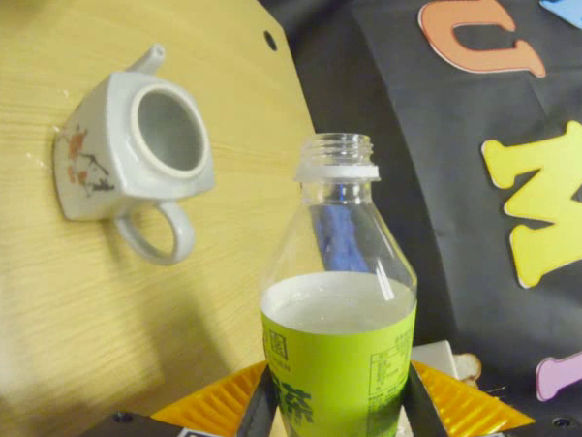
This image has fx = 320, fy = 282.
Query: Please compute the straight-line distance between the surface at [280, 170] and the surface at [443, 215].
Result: Straight line: 36.3 centimetres.
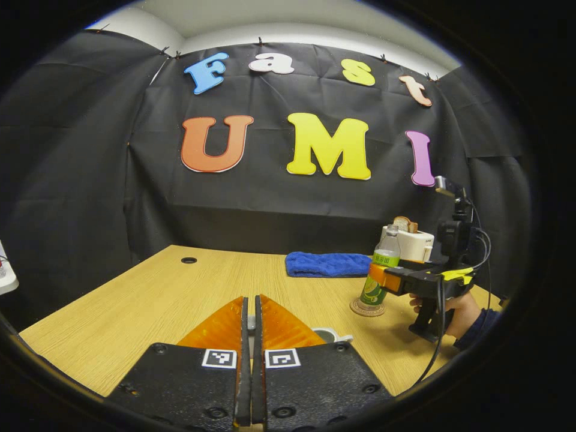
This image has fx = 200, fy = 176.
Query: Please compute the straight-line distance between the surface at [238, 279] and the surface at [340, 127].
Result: Straight line: 73.4 centimetres.
